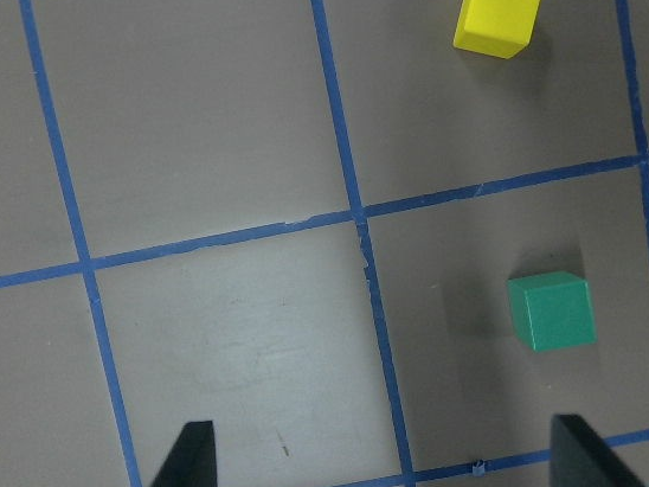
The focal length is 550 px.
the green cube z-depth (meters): 0.419
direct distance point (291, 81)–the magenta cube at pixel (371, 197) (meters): no magenta cube in view
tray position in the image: no tray in this image
